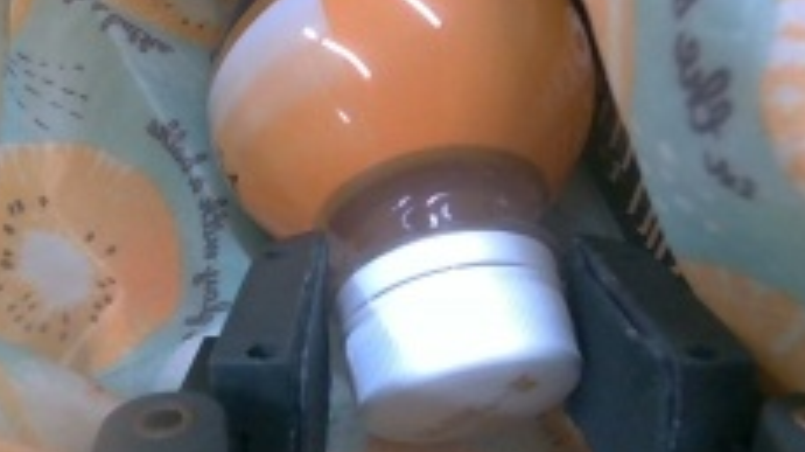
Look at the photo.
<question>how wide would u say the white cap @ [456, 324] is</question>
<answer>Close to 27 mm.</answer>
